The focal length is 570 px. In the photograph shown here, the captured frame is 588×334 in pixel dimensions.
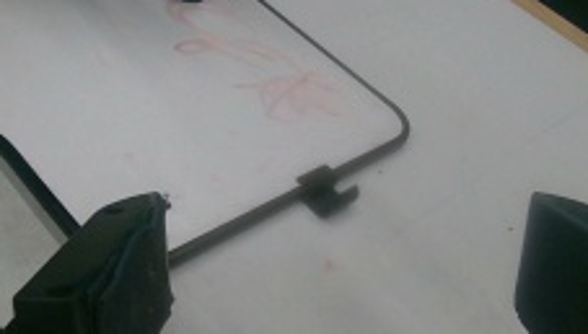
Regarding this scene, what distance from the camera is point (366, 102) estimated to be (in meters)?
0.264

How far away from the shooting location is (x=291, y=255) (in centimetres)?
18.9

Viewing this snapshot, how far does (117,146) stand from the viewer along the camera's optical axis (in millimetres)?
197

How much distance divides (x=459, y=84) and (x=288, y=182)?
150mm

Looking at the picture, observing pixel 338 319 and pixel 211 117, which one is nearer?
pixel 338 319

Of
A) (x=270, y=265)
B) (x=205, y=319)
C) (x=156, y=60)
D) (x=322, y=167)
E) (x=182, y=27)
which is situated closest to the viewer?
(x=205, y=319)

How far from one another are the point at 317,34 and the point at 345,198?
12.5 centimetres

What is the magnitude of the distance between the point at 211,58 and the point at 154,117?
0.171 ft

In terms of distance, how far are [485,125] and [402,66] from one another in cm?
5.5

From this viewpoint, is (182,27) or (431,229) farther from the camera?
(182,27)

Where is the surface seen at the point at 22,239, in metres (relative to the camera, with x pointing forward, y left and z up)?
(0.162, 0.079, -0.021)

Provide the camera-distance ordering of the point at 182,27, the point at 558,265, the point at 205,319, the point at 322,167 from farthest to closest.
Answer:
the point at 182,27
the point at 322,167
the point at 205,319
the point at 558,265

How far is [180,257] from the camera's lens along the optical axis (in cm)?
17.3

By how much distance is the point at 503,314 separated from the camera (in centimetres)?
19.8

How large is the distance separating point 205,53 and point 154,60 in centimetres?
2.5

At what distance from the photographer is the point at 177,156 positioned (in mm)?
202

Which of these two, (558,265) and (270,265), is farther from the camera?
(270,265)

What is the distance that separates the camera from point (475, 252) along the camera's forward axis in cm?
21.8

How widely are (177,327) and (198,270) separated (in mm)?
21

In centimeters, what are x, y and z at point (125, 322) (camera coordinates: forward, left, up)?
(7.7, 2.4, -2.2)

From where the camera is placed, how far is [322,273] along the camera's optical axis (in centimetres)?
18.7

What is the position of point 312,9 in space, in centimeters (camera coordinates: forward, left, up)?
(32.5, -1.0, 8.8)

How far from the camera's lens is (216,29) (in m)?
0.271
